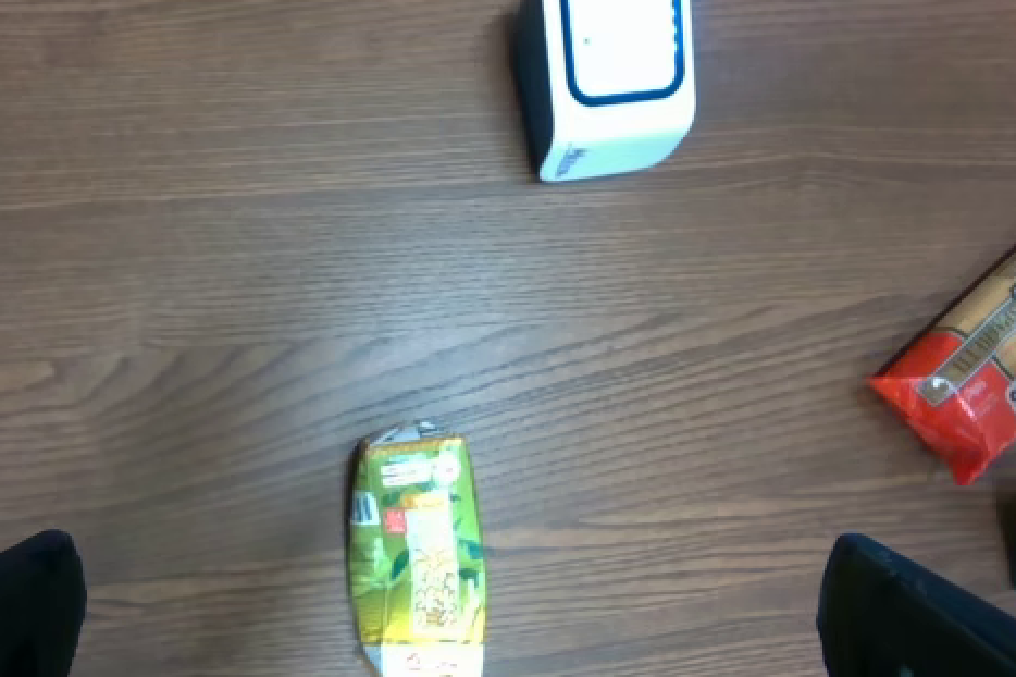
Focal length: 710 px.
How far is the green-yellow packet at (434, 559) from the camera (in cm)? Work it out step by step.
Real span ≈ 7.4 cm
Edge pixels: (348, 569), (482, 555)
Span in the image = √((482 − 348)² + (569 − 555)²) = 135 px
Depth = focal length × real span ÷ span in the image = 710 × 7.4 ÷ 135 = 38.9 cm
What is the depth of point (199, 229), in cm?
41.2
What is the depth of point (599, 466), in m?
0.43
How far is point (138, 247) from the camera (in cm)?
40.5
